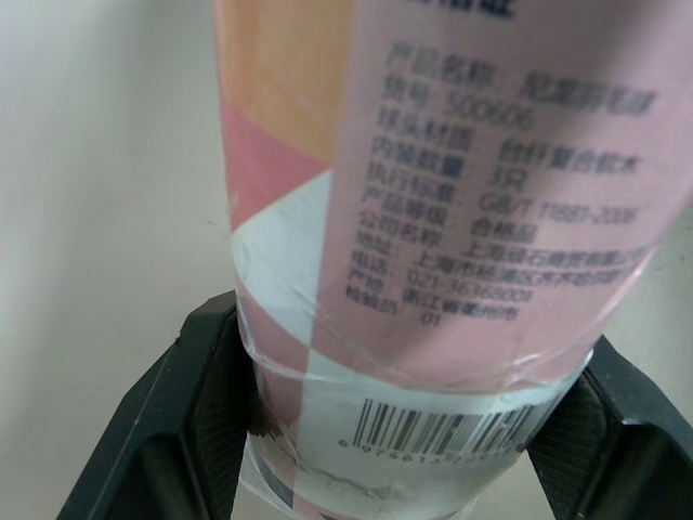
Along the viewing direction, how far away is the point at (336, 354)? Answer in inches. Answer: 2.1 in
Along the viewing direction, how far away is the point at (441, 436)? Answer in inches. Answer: 2.3 in
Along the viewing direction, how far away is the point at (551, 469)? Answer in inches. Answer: 2.8 in
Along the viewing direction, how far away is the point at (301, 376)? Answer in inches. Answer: 2.2 in
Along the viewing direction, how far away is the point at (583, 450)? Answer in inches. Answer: 2.5 in
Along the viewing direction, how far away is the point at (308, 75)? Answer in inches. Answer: 1.7 in
